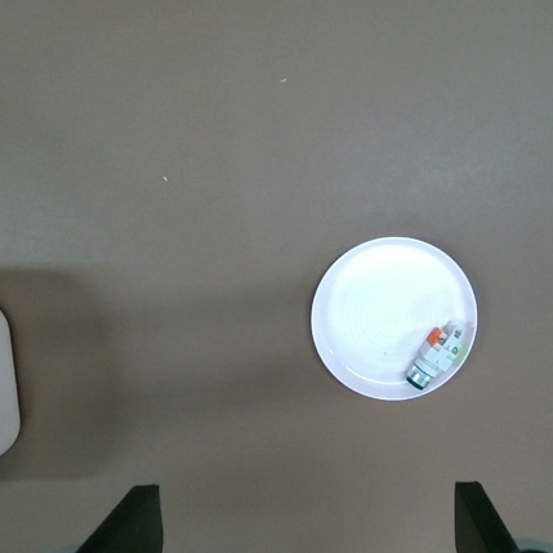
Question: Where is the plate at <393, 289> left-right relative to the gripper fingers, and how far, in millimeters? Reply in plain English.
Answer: The sideways correction needed to align the end effector with the plate at <393, 289> is 75 mm right.

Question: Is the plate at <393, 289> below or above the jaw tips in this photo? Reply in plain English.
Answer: In the photo, the plate at <393, 289> is above the jaw tips.

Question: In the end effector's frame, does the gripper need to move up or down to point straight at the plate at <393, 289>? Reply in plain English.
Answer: In the gripper's own frame, pointing straight at the plate at <393, 289> requires the gripper to move up.

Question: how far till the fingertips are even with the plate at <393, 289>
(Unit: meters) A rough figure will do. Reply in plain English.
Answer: Along the tool axis, the plate at <393, 289> sits beyond the tool tip by 0.41 m.

